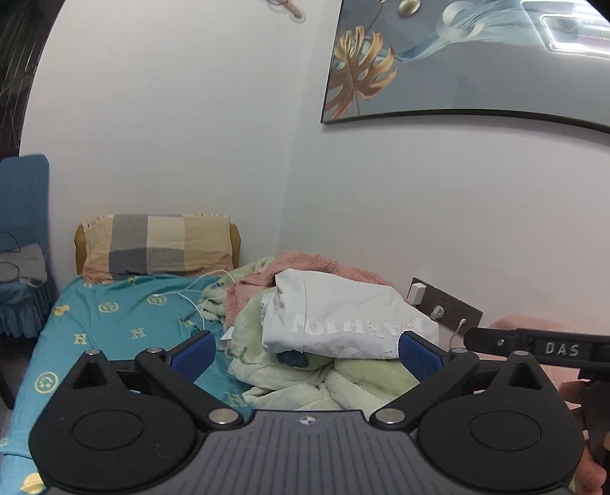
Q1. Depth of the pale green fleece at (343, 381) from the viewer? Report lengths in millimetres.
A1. The depth is 450 millimetres.

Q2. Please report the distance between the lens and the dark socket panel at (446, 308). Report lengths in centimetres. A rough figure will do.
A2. Roughly 73 centimetres from the viewpoint.

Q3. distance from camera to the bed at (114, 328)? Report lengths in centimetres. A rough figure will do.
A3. Approximately 70 centimetres.

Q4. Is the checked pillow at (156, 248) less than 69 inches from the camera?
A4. yes

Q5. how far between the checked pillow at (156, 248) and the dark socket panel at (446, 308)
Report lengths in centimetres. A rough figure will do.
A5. Roughly 111 centimetres.

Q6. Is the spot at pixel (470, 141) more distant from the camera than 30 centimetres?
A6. yes

